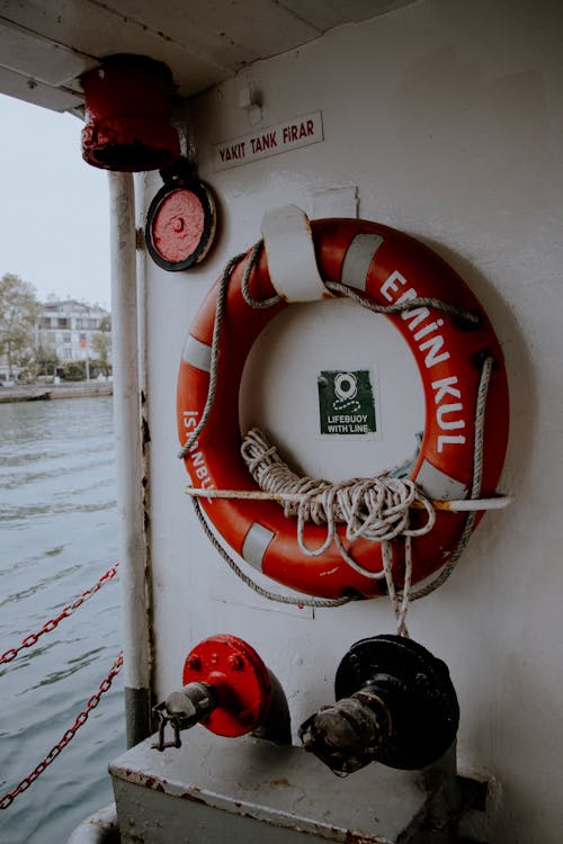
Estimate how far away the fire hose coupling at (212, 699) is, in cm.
145.7
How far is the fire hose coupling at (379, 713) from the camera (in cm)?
123.6
